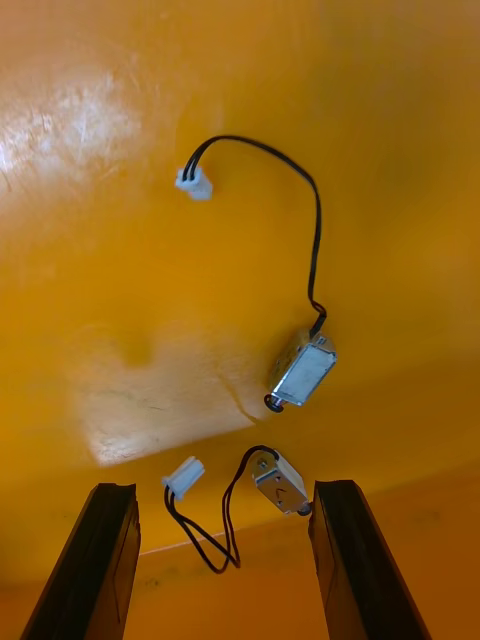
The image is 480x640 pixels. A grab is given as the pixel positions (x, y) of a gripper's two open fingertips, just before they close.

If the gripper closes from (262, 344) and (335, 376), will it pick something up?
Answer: Yes

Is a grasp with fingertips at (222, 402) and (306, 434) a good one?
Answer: No

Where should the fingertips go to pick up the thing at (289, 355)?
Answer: [[244, 349], [340, 388]]

